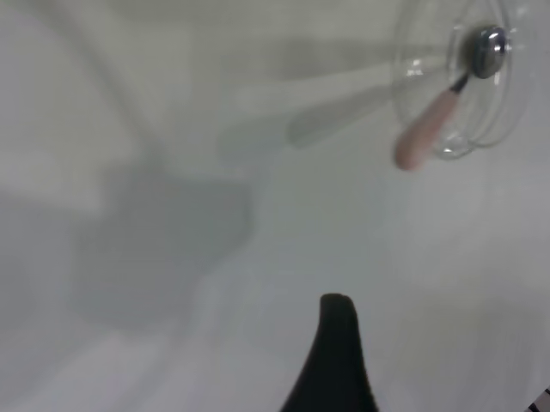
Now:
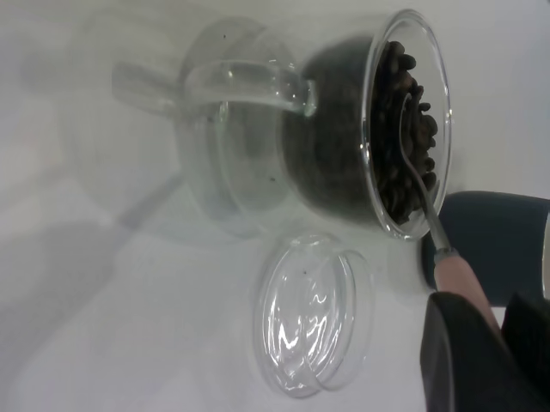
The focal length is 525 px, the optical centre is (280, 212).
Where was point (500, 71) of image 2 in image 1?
out of view
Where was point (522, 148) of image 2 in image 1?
out of view
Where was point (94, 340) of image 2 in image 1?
[250, 57]
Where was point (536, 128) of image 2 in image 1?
out of view
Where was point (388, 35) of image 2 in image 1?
out of view
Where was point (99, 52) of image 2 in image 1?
out of view
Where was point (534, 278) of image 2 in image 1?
out of view
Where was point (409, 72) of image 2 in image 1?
out of view
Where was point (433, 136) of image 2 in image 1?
out of view
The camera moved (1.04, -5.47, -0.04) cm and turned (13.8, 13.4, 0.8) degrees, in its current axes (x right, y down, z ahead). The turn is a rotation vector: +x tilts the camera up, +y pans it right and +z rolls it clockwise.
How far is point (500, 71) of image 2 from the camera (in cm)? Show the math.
Same point in image 1: out of view, so can't triangulate
Estimated depth ≈ 59.0 cm
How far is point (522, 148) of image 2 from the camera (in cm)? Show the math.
Same point in image 1: out of view, so can't triangulate
Estimated depth ≈ 68.7 cm
